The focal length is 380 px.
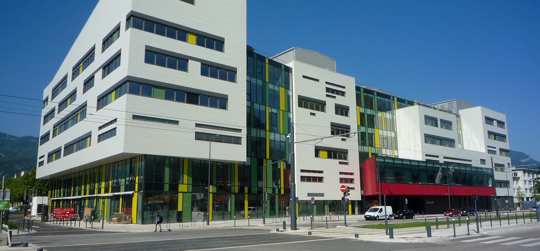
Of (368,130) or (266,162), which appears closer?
(266,162)

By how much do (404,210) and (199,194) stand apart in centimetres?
2652

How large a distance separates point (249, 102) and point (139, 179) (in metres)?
18.2

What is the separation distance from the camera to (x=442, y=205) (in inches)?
2817

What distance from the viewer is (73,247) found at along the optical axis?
56.0ft

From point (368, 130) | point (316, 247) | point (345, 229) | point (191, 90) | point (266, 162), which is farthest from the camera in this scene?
point (368, 130)

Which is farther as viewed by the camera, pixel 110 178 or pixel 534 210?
pixel 534 210

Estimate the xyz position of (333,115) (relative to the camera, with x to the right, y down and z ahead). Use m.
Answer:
(10.22, -1.55, 61.97)

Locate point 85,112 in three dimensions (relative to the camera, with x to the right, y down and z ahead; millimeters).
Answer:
(-24422, -1711, 50844)

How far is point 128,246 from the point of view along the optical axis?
17.8m

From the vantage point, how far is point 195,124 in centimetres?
4394

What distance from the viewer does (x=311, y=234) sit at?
25.3 meters

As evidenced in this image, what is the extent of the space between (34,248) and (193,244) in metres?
6.67

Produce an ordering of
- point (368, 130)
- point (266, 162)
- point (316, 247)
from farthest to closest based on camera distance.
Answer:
point (368, 130) > point (266, 162) > point (316, 247)

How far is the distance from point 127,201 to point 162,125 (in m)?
9.35

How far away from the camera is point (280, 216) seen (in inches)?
2128

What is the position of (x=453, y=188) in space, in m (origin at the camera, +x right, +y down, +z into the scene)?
(33.53, 11.57, 70.38)

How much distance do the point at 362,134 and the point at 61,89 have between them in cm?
5164

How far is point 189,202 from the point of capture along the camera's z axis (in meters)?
43.7

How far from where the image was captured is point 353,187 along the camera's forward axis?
6162 centimetres

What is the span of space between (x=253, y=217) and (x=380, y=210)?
16.1 meters

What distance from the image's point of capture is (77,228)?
35031 millimetres

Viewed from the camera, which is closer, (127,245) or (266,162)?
(127,245)
